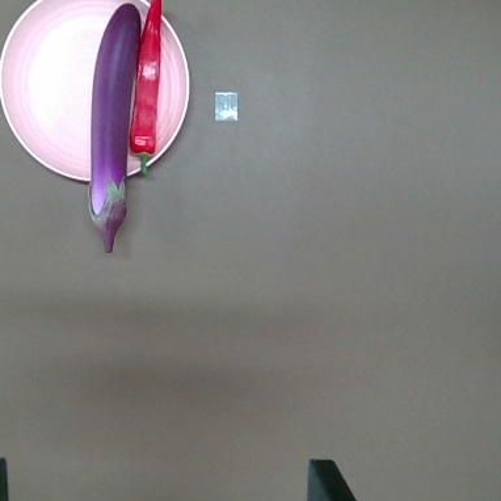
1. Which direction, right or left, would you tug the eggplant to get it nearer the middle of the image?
Right.
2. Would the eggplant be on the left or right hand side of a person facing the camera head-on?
Right.
